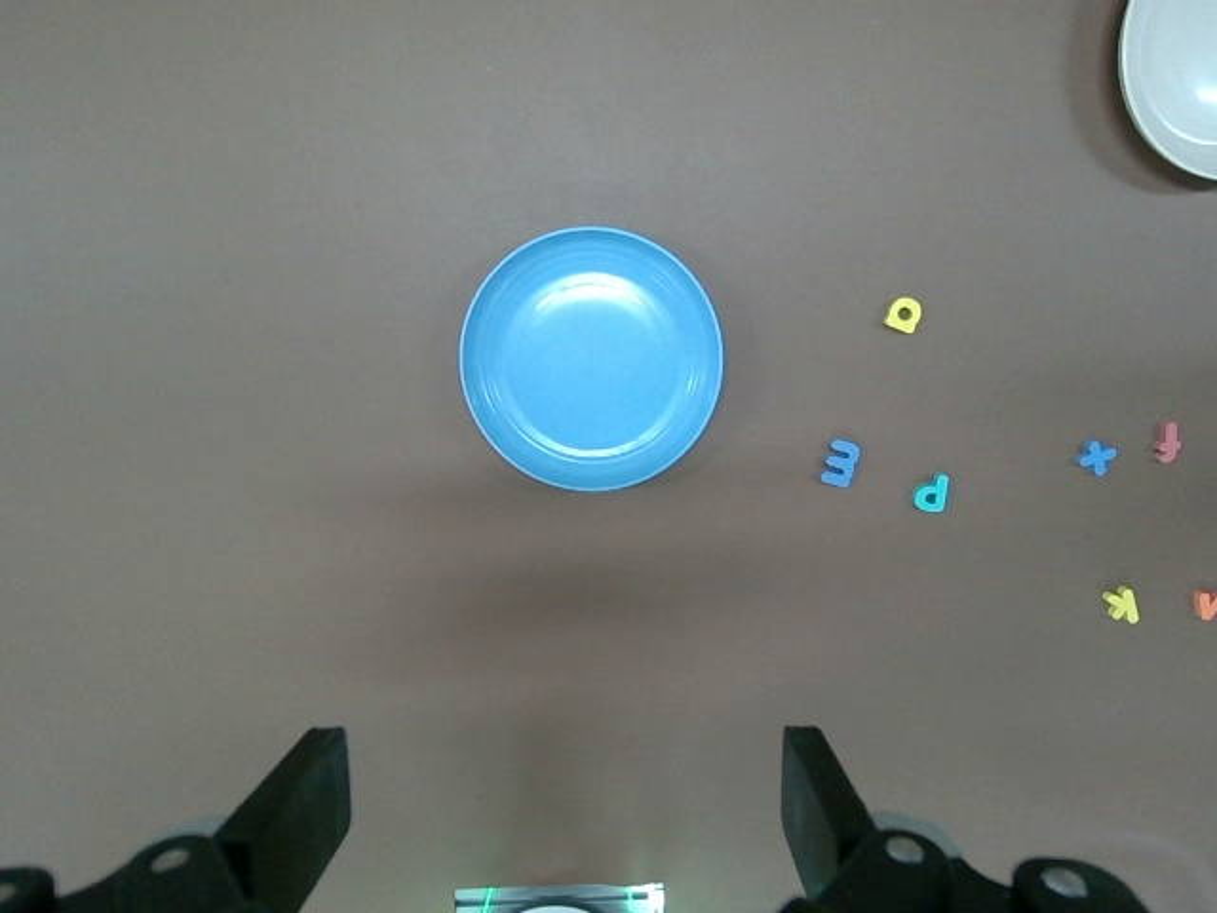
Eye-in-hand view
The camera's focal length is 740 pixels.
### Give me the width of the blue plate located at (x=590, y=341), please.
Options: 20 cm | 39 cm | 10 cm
20 cm

